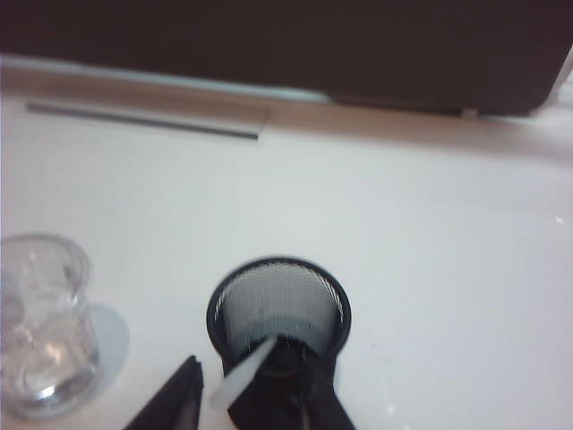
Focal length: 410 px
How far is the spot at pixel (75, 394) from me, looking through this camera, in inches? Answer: 11.9
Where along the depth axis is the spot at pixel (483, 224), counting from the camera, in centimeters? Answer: 47.8
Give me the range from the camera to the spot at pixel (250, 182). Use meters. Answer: 0.522
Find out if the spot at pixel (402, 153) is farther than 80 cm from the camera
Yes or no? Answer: No
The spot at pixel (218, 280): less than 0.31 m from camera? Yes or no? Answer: No
